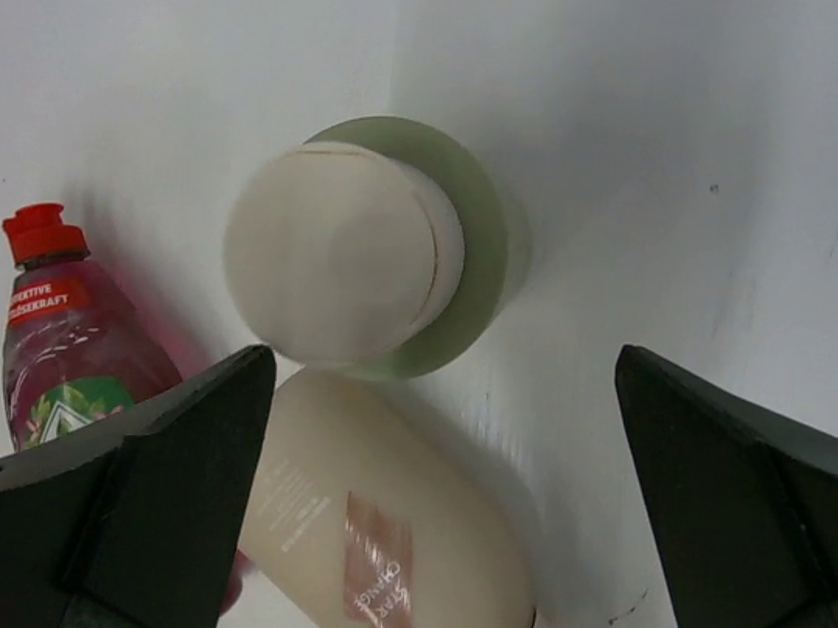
gap between jaw tips and the beige-pink bottle? Tell me briefly.
Answer: The beige-pink bottle lies roughly 4.4 inches from the fingertips.
gap between jaw tips and the white cap seen at (344, 240)? Tell me briefly.
Answer: The white cap seen at (344, 240) lies roughly 1.7 inches from the fingertips.
